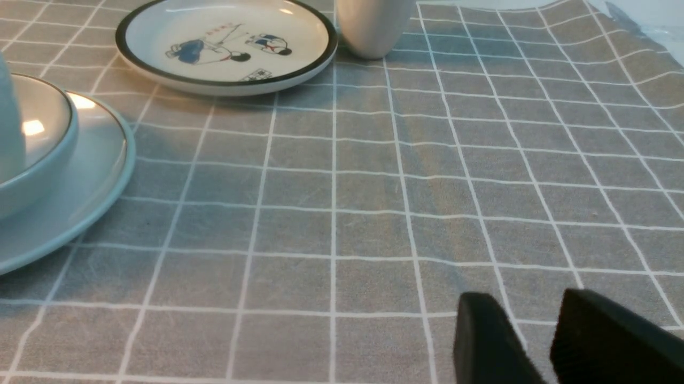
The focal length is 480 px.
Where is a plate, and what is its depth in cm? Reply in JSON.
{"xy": [215, 47], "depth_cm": 44.8}
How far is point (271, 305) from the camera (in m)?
0.26
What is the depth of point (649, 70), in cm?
48.8
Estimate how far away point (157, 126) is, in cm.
36.5
